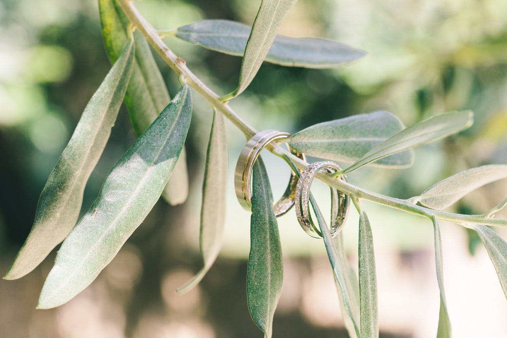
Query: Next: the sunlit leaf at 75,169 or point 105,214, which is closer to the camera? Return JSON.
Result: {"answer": "point 105,214"}
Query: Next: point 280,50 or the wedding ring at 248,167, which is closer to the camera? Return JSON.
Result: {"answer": "wedding ring at 248,167"}
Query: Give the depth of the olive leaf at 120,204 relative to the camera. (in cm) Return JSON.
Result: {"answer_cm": 11.8}
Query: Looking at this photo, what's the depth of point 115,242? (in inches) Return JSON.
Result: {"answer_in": 4.5}
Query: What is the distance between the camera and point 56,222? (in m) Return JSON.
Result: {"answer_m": 0.136}
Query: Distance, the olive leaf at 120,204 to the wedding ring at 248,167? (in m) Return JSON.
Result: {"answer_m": 0.035}
